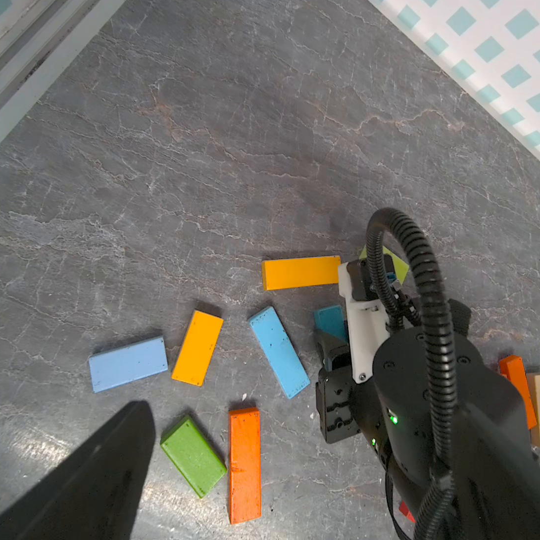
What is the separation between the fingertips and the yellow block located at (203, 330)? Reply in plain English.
The distance separating the yellow block located at (203, 330) from the fingertips is 24.3 cm.

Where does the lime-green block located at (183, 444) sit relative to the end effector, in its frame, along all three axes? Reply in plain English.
In the end effector's own frame, reaching the lime-green block located at (183, 444) takes a move of 10.4 cm to the left, 20.5 cm down and 12.5 cm forward.

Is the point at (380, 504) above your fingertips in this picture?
No.

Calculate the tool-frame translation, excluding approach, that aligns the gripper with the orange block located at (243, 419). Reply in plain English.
In the gripper's own frame, pointing the fingers straight at the orange block located at (243, 419) calls for a shift of 5.4 cm to the left and 20.6 cm down.

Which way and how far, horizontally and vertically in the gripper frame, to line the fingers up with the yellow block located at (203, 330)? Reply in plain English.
The in-plane displacement from the gripper axis to the yellow block located at (203, 330) amounts to 9.1 cm to the left and 13.3 cm down.

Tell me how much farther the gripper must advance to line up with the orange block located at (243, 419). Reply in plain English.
In the pointing direction, the distance still to close between the jaws and the orange block located at (243, 419) is 14.8 cm.

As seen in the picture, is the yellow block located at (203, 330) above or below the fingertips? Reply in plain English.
The yellow block located at (203, 330) appears above the fingertips in the picture.

